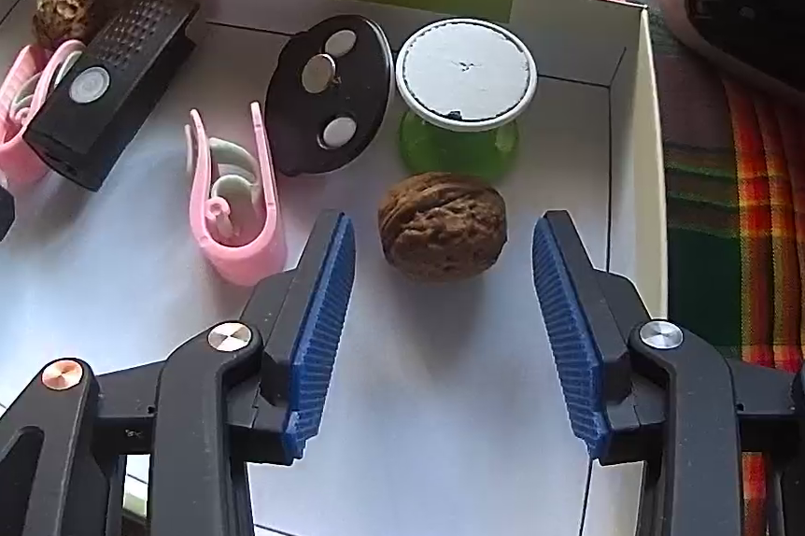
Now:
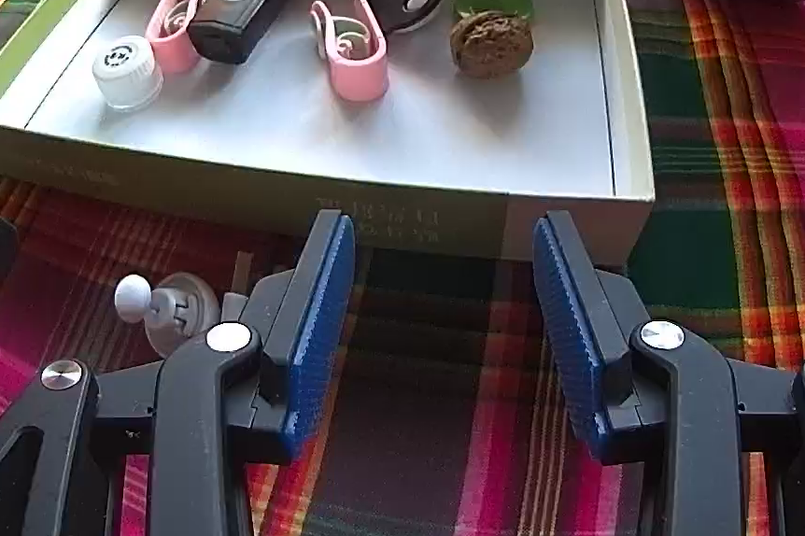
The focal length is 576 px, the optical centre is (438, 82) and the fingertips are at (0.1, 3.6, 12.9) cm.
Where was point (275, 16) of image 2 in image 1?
[146, 113]
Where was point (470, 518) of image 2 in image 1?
out of view
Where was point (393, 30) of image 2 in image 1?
[298, 174]
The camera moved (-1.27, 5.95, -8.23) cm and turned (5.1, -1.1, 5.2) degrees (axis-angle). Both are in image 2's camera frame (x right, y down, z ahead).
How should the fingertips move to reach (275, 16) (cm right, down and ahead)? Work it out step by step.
In image 1: (146, 113)
Lens distortion: significant, but it mostly cancels in the depth
Corrected for the turn = (146, 113) rotated by (-5.1, 1.1, -5.2) degrees = (163, 190)
Shift in y = 190 - 16 = 174 px
Pixels from centre = 190 - 82 = 108 px
Depth = (focal length * move down - pixels from centre * move ahead) / shift = (576 * 5.95 - 108 * (-8.23)) / 174 = (3427.2 - (-888.84)) / 174 = 4316.04 / 174 = 24.8 cm
Right of the camera ≈ -7.3 cm
Down from the camera ≈ -2.9 cm
From the fingertips = (right, down, depth) - fingertips = (-7.3, -2.9, 24.8) - (0.1, 3.6, 12.9) = (-7.4, -6.5, 11.9) cm
Would the fingertips close on that exact spot? no
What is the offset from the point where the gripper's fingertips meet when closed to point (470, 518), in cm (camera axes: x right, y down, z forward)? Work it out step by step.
In image 1: out of view, so can't triangulate
Depth ≈ 11.0 cm
Right of the camera ≈ 0.8 cm
Down from the camera ≈ 10.6 cm
From the fingertips = (right, down, depth) - fingertips = (0.8, 10.6, 11.0) - (0.1, 3.6, 12.9) = (0.7, 7.0, -1.9) cm
Would the fingertips close on that exact spot? no
